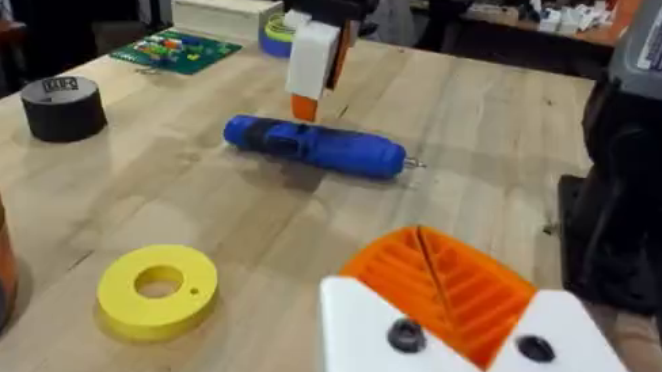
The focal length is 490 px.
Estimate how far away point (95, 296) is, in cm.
38.1
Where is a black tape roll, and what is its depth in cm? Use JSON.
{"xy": [61, 106], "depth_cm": 55.4}
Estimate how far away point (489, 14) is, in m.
1.722
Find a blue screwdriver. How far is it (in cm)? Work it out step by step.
Location: (315, 145)
Endpoints: (223, 132), (418, 163)
Apparent span = √((418 - 223)² + (163 - 132)²) = 197 px
True span ≈ 23.0 cm
Depth = focal length · true span / apparent span = 490 · 23.0 / 197 = 57.2 cm
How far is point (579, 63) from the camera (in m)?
1.672
